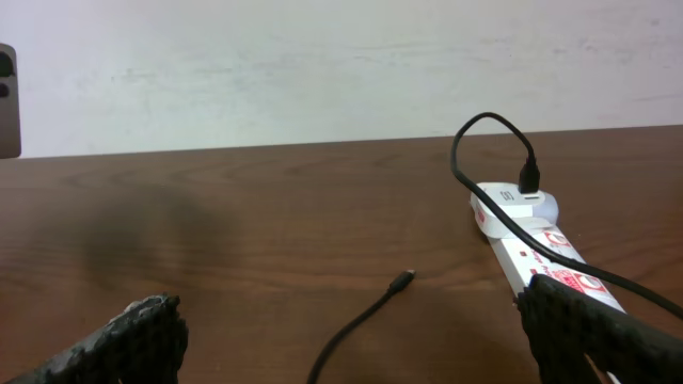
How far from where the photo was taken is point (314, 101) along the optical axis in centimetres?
58.5

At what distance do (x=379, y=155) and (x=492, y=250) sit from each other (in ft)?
0.830

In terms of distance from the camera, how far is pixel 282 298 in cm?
31.7

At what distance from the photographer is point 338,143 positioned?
0.604 m

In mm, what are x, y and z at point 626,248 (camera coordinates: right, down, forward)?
(282, 56, 334)

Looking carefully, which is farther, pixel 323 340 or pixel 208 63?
pixel 208 63

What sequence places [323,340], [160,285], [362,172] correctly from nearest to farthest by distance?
[323,340] < [160,285] < [362,172]

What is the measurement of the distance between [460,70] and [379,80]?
128 millimetres

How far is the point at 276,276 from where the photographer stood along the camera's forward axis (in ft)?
1.120

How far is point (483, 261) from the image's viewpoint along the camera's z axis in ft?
1.097

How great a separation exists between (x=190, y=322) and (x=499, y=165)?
432mm

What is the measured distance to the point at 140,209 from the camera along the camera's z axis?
0.473 m

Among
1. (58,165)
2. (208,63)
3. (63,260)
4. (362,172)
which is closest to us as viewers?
(63,260)

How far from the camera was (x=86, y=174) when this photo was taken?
1.936 ft

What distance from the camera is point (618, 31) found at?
0.501 meters

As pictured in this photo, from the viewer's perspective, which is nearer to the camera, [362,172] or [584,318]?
[584,318]

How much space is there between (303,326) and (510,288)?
7.23 inches

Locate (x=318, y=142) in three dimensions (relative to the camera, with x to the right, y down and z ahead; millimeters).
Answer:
(-35, -86, 617)

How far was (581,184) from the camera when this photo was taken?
0.435 m

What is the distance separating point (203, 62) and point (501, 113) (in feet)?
1.636

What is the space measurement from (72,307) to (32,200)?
1.007 ft

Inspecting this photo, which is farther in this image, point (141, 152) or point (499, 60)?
point (141, 152)

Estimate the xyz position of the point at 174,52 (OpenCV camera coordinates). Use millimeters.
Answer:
(-267, -225, 561)
